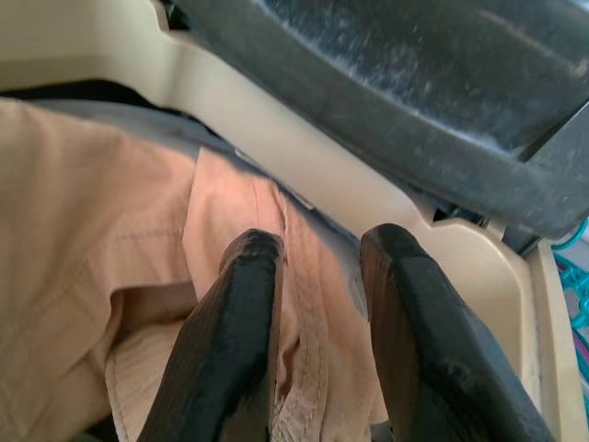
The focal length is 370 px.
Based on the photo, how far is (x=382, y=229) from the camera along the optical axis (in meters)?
0.10

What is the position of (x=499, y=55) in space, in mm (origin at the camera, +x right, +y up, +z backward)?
(141, 111, -255)

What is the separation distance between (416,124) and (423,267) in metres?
0.24

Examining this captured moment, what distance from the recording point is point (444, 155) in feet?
0.93

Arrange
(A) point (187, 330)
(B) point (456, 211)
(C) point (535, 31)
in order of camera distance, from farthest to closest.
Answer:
(B) point (456, 211), (C) point (535, 31), (A) point (187, 330)

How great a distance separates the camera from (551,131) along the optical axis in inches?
10.20

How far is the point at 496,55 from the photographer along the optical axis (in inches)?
10.10

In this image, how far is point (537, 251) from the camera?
0.29 metres

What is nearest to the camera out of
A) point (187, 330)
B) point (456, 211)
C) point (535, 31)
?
point (187, 330)

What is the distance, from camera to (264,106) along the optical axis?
0.34 meters

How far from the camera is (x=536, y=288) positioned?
27.0cm

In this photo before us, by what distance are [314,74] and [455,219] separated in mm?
165

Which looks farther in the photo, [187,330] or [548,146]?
[548,146]

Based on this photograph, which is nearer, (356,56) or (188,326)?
(188,326)

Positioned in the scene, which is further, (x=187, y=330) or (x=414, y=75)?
(x=414, y=75)

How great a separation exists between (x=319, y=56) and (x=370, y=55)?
0.132ft

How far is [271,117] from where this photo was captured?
0.34 metres

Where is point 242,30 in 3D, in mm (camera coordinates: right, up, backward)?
(-44, 155, -307)

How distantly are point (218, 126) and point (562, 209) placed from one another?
0.978 feet

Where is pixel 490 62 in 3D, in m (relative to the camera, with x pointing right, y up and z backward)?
(0.137, 0.109, -0.260)

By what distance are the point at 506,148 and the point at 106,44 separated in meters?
0.34

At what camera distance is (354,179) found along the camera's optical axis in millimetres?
327
